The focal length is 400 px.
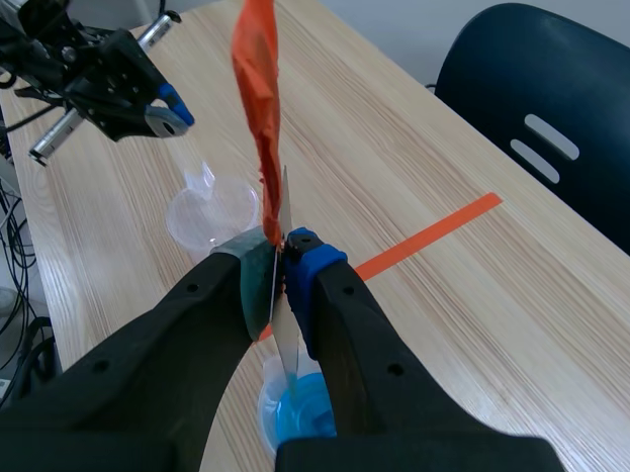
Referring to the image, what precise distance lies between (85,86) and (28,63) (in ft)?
0.137

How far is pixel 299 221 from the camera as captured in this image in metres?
0.498

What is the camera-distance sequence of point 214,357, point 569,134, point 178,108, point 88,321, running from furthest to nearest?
1. point 569,134
2. point 88,321
3. point 178,108
4. point 214,357

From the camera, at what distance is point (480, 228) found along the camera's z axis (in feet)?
1.561

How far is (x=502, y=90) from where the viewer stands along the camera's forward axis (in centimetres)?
65.3

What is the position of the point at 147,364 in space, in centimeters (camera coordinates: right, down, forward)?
(-2.8, 2.2, 6.7)

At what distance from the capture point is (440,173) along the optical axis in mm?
525

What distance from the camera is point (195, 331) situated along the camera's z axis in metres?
0.082

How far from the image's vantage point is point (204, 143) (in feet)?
1.903

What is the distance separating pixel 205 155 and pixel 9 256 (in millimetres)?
1052

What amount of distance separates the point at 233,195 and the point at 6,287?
1.105m

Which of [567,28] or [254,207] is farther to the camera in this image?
[567,28]

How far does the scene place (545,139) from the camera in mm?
641

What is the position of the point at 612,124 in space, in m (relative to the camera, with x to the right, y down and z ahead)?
(0.418, -0.156, 0.542)

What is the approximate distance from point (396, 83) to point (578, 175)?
31.8 centimetres

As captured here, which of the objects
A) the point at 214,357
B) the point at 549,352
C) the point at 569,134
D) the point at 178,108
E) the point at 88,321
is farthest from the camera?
the point at 569,134

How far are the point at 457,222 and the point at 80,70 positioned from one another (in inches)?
16.23

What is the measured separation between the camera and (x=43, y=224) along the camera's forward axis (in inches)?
20.45

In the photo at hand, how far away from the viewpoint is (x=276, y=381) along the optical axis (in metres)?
0.388

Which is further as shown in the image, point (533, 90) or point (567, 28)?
point (533, 90)

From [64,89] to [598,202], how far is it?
2.233ft

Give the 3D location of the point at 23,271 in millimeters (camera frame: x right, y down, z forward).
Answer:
(-875, 106, 1184)

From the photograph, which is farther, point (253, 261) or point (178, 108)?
point (178, 108)
